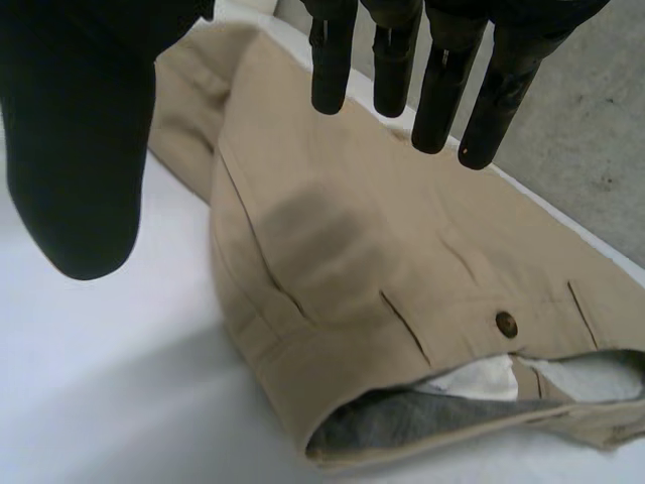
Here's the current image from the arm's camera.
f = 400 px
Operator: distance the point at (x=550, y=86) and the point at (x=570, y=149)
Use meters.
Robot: 0.106
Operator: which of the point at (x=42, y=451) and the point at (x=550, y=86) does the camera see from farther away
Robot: point at (x=550, y=86)
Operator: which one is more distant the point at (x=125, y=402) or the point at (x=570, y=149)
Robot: point at (x=570, y=149)
